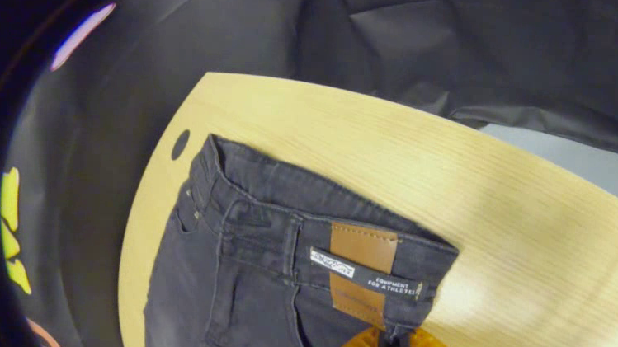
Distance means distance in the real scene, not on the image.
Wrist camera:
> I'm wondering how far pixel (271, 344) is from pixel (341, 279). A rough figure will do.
Straight line: 9 cm.
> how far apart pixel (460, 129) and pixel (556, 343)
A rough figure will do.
Best guess: 16 cm.
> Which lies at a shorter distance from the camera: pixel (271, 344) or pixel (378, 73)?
Closer: pixel (271, 344)
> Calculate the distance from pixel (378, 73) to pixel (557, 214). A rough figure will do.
Estimated: 81 cm.
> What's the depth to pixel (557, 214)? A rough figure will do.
Around 9 cm.
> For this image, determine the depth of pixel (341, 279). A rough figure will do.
14 cm or so.
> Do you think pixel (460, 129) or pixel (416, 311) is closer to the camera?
Pixel (416, 311) is closest.
